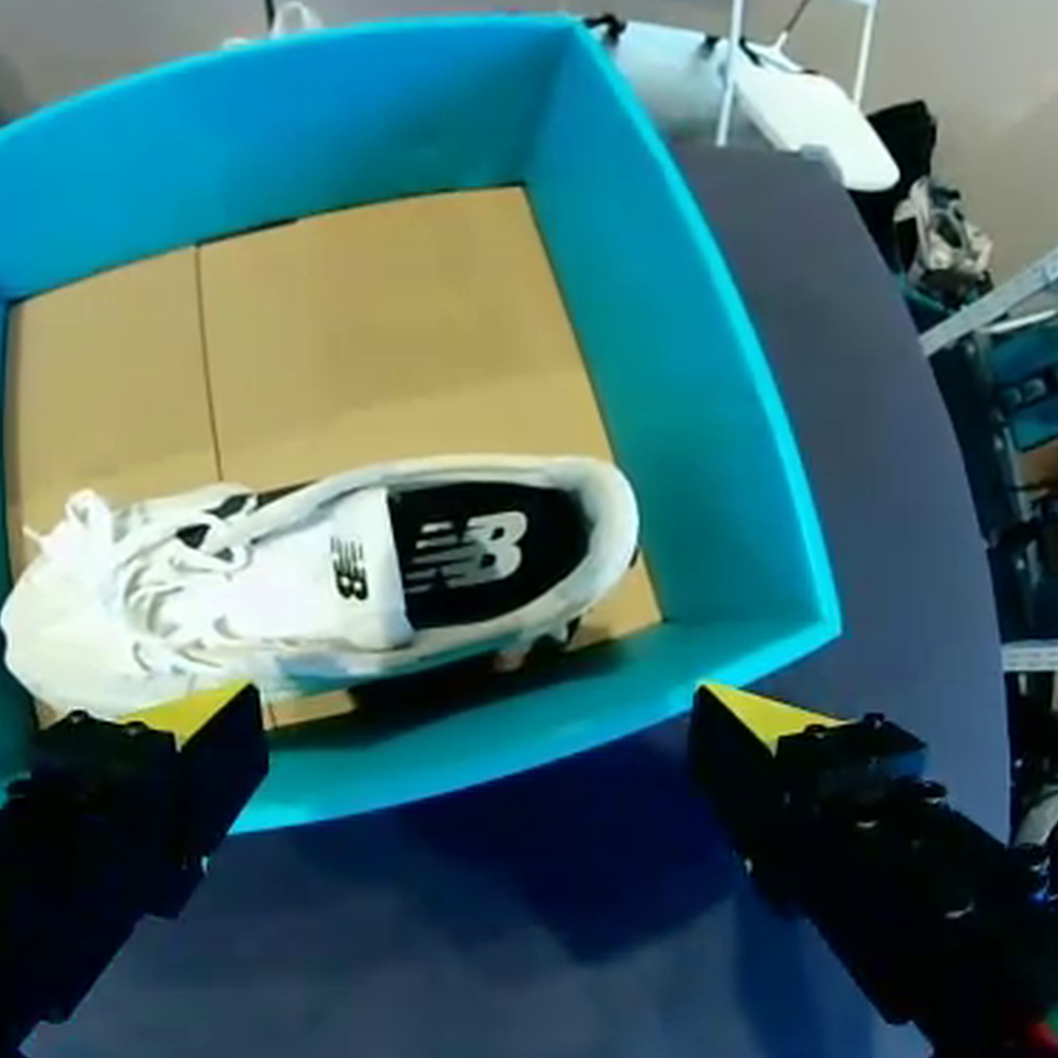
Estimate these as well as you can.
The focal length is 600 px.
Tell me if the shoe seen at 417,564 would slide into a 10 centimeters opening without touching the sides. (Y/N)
Y
